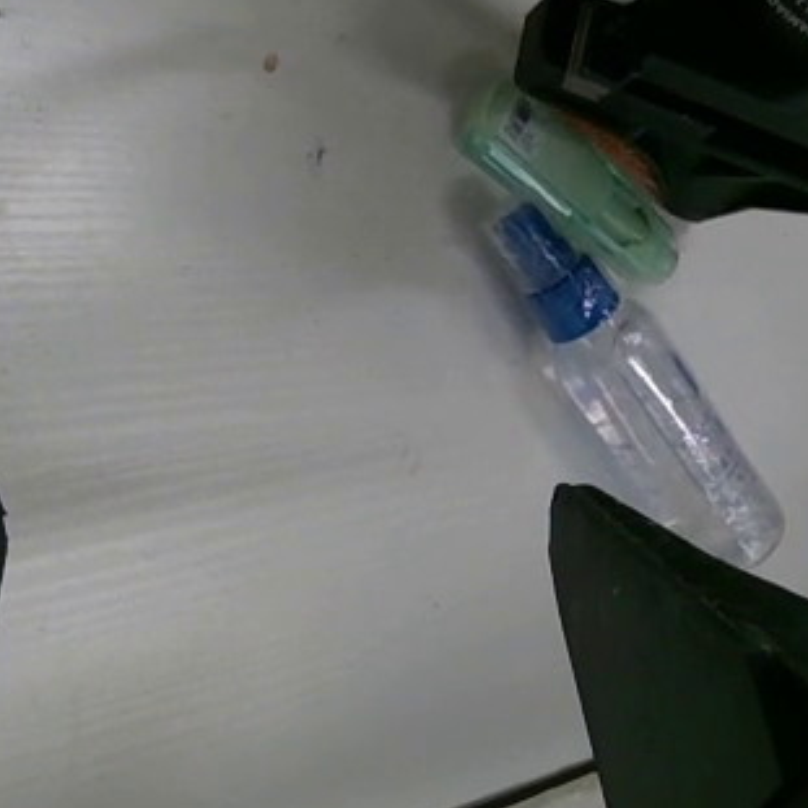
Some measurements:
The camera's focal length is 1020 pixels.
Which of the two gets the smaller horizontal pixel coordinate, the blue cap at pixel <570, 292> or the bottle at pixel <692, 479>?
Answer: the blue cap
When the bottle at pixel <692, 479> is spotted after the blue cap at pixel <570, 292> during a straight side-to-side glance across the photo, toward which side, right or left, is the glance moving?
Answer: right
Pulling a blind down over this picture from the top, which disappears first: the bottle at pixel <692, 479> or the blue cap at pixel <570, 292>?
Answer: the blue cap
